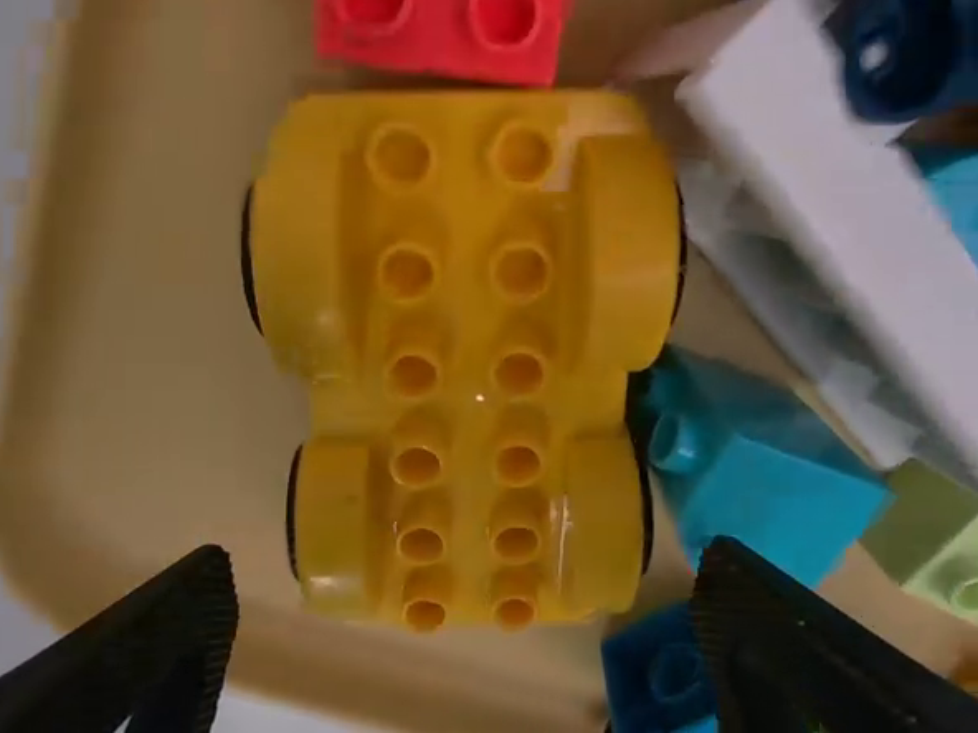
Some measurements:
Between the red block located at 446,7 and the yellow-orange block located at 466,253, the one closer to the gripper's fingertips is the yellow-orange block.
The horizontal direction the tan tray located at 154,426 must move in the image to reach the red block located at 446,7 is right.
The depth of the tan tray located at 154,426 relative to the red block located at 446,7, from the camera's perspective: farther.
